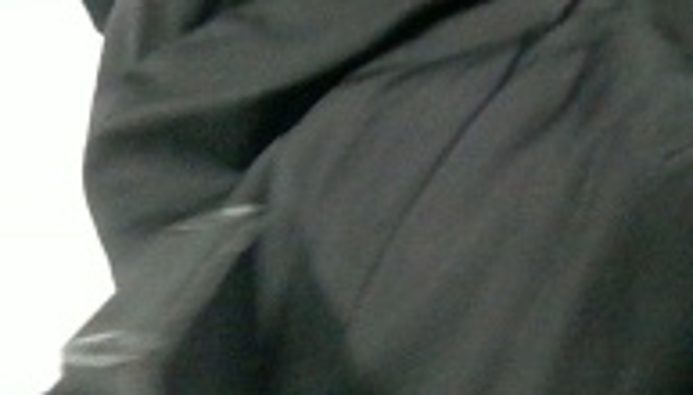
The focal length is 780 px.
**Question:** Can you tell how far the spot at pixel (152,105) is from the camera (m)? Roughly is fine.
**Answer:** About 0.10 m.

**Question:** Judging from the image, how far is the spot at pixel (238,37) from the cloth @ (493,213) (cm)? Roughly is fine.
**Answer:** About 6 cm.

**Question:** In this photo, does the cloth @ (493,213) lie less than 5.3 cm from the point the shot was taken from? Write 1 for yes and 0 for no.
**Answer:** 0

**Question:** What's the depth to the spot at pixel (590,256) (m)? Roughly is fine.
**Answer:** About 0.07 m.

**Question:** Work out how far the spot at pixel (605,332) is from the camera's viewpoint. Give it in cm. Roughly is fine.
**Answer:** About 6 cm.

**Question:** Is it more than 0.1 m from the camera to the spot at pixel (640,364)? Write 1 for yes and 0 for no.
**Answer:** 0

